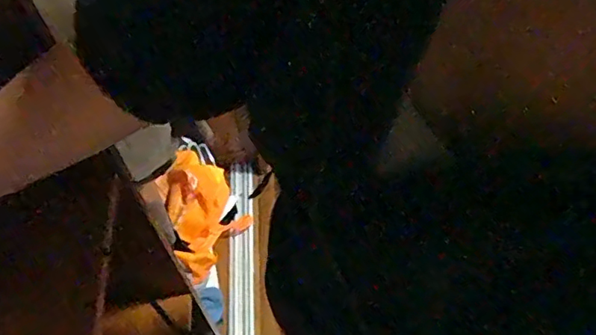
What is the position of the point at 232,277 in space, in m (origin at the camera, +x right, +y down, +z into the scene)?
(-0.162, 0.274, 1.374)

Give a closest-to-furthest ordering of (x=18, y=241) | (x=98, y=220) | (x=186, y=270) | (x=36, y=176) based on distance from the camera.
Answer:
(x=36, y=176)
(x=18, y=241)
(x=98, y=220)
(x=186, y=270)

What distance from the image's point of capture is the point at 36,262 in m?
0.640

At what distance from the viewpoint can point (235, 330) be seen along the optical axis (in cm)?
130.6

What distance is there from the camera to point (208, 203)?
4.268ft

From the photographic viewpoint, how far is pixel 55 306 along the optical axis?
2.198 ft

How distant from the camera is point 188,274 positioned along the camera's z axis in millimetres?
1307

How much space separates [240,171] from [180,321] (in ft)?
1.945

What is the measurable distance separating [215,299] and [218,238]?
0.148 metres

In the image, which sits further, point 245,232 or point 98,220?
point 245,232

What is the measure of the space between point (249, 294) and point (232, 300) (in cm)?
4.2

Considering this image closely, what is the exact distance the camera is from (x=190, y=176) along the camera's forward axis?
50.04 inches

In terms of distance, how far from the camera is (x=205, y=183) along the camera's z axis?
1289mm

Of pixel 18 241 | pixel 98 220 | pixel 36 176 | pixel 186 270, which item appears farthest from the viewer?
pixel 186 270

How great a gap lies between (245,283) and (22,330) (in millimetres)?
759

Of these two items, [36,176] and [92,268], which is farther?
[92,268]

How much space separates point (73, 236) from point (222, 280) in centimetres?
73.4

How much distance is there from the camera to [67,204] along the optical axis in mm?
645

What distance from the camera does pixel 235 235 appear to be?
142.8 centimetres

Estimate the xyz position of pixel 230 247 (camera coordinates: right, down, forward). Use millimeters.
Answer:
(-172, 203, 1410)

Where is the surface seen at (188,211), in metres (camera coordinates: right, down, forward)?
(-0.255, 0.104, 1.289)

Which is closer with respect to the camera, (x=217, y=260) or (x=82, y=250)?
(x=82, y=250)

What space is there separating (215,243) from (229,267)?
0.229ft
